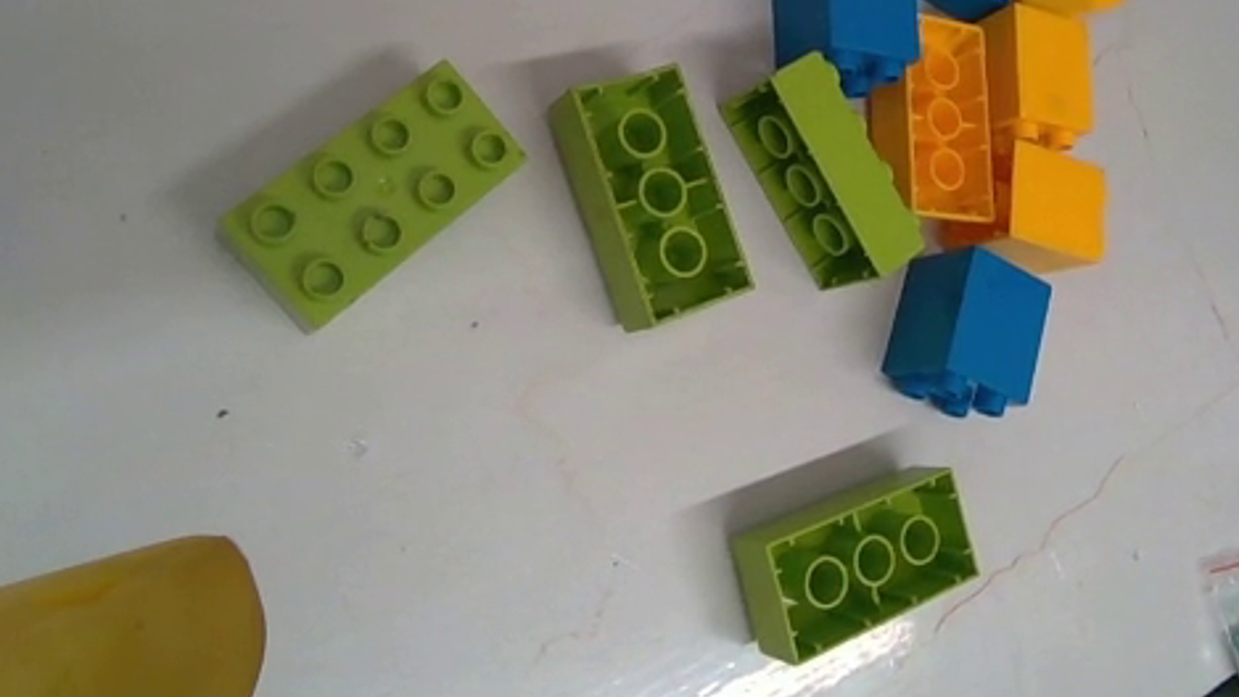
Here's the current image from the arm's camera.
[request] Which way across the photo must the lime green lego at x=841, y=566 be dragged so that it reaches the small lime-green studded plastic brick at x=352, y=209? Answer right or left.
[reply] left
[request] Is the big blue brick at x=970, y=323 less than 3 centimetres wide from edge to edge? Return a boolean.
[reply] false
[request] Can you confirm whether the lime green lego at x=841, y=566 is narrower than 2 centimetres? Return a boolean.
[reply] false
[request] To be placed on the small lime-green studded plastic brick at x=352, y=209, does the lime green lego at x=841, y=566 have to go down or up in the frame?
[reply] up
